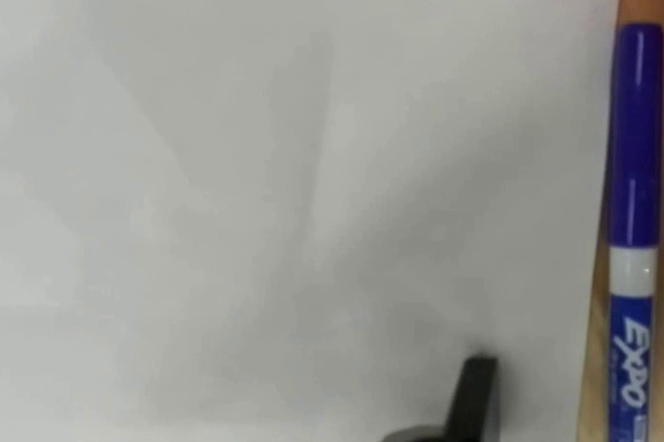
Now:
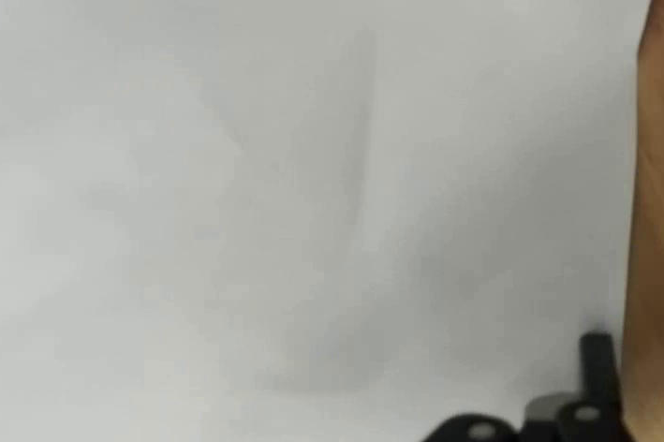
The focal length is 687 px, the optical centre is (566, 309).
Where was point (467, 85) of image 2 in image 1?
[549, 180]
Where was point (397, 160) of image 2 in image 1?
[478, 252]
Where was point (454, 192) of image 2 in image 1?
[531, 282]
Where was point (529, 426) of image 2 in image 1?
on the gripper
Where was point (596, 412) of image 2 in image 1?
on the gripper
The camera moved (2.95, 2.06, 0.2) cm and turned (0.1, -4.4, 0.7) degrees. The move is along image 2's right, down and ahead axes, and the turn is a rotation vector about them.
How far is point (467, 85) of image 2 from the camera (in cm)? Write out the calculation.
Match in image 1: (549, 180)
Lens distortion: small
Corrected for the turn = (549, 180) rotated by (-0.1, 4.4, -0.7) degrees = (600, 181)
Shift in x = 600 − 467 = 133 px
Pixels from centre = 600 − 566 = 34 px
Depth = (focal length × move right − pixels from centre × move ahead) ÷ shift = (687 × 2.95 − 34 × 0.2) ÷ 133 = (2026.65 − 6.8) ÷ 133 = 2019.85 ÷ 133 = 15.2 cm
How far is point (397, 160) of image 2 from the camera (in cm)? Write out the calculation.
Match in image 1: (478, 252)
Lens distortion: small
Corrected for the turn = (478, 252) rotated by (-0.1, 4.4, -0.7) degrees = (531, 254)
Shift in x = 531 − 397 = 134 px
Pixels from centre = 531 − 566 = -35 px
Depth = (focal length × move right − pixels from centre × move ahead) ÷ shift = (687 × 2.95 − (-35) × 0.2) ÷ 134 = (2026.65 − (-7)) ÷ 134 = 2033.65 ÷ 134 = 15.2 cm
